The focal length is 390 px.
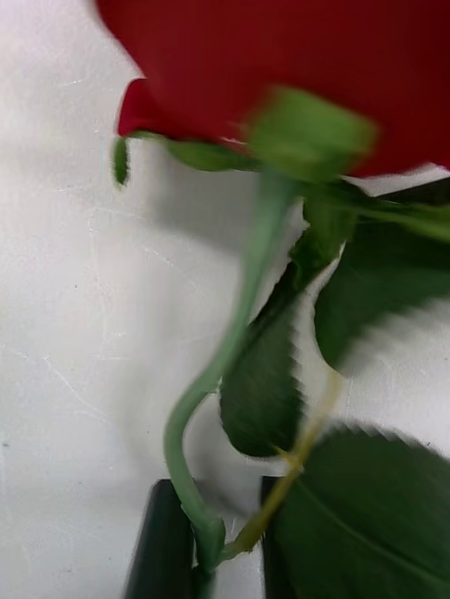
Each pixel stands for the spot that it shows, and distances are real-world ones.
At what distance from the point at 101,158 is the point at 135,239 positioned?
0.074 feet

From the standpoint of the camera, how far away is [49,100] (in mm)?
96

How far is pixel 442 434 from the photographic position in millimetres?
101

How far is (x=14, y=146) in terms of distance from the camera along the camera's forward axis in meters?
0.097

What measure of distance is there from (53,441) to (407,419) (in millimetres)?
94

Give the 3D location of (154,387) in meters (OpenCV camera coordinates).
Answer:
(-0.018, 0.023, 0.100)

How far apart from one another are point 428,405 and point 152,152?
0.097 metres

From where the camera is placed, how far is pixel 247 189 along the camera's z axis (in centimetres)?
9.7

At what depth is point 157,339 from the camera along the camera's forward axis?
0.327 ft

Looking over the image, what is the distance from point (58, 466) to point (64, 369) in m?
0.027

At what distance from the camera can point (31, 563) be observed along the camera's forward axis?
103 millimetres

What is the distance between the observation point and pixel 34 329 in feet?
0.327

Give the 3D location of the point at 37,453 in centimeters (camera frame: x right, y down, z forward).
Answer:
(-5.0, 4.1, 10.1)

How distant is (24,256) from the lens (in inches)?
3.88

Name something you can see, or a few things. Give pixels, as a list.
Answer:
- bud (283,54)
